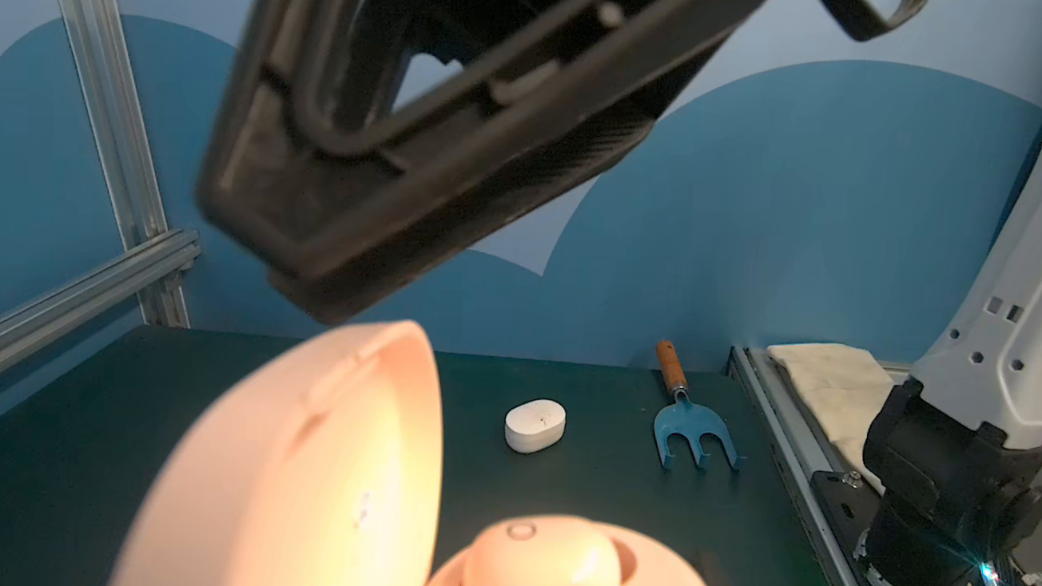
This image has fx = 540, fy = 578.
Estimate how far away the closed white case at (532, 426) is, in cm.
49.5
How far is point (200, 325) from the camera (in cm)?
68.5
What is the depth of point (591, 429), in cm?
53.1
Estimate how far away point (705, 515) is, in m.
0.447
